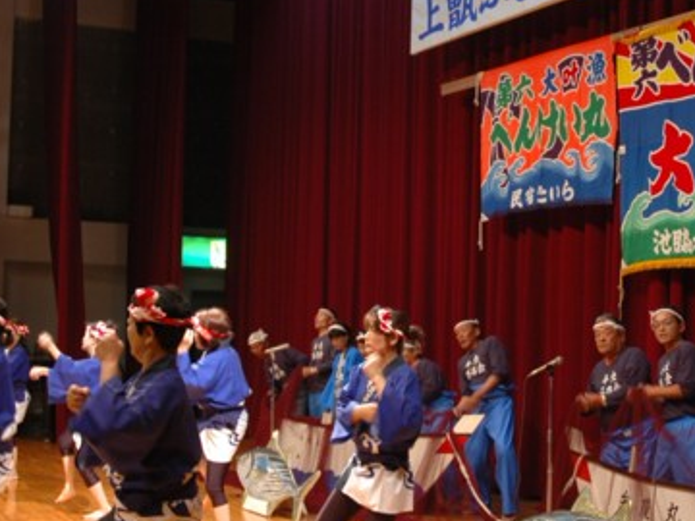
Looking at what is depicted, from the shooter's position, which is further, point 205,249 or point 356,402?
point 205,249

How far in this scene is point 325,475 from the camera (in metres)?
9.53

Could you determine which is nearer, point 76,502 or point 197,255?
point 76,502

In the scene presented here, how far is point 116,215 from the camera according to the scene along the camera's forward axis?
53.3ft

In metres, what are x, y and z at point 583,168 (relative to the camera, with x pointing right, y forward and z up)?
(1.77, 9.25, 0.69)

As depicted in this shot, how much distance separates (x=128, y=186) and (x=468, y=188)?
6763mm

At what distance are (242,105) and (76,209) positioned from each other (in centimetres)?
249

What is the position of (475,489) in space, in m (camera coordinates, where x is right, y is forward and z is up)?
(0.85, 8.18, -1.51)

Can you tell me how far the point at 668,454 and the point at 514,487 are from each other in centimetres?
258

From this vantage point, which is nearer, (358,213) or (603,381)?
(603,381)

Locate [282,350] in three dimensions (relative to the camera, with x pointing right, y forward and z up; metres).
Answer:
(-0.63, 12.19, -0.88)

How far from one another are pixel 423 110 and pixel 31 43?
21.6 ft

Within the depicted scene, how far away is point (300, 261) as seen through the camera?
13446 millimetres

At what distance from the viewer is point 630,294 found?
8.82 m

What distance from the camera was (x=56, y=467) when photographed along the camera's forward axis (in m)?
12.3

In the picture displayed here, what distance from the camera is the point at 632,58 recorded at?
29.0 feet

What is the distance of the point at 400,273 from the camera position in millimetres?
11563

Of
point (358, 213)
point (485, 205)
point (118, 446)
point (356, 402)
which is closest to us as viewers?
point (118, 446)

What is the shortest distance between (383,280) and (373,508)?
617 centimetres

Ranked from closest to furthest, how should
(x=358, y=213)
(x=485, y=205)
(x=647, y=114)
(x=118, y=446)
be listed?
(x=118, y=446) → (x=647, y=114) → (x=485, y=205) → (x=358, y=213)

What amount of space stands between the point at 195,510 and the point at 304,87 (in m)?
9.92

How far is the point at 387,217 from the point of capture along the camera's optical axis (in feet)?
39.0

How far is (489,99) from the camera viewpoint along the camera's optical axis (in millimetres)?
10372
